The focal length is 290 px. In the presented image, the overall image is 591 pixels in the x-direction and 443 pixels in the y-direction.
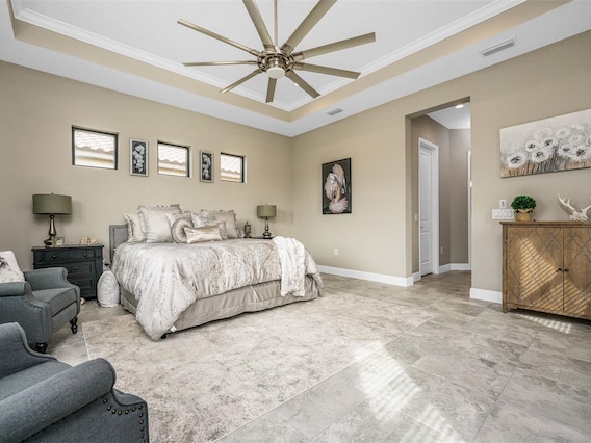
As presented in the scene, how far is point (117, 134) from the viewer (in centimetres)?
421

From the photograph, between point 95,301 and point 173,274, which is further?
point 95,301

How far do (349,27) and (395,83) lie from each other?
3.80 feet

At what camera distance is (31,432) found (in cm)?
65

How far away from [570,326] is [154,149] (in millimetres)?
5661

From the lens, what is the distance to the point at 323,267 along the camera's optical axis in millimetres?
5967

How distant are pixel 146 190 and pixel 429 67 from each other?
173 inches

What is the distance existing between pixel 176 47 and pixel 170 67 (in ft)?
1.49

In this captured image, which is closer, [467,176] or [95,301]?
[95,301]

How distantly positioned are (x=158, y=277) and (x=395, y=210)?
3.69 meters

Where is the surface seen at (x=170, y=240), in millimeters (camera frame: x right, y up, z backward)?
(-1728, -264, -3876)

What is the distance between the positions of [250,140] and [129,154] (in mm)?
2313

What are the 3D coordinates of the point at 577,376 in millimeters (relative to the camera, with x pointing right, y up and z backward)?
(1841, -1017, -1949)

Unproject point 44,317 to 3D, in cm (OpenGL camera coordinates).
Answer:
(-182, -70, -201)

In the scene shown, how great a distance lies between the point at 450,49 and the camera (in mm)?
3455

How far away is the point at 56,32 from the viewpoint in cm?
316

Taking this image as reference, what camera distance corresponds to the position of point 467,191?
645cm

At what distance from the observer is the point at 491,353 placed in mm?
2287

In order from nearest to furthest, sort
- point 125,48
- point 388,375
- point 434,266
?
point 388,375
point 125,48
point 434,266

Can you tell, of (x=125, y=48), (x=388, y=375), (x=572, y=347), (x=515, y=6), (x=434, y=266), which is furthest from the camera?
(x=434, y=266)

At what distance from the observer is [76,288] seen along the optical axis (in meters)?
2.57

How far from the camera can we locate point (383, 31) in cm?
346

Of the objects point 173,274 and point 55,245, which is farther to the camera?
point 55,245
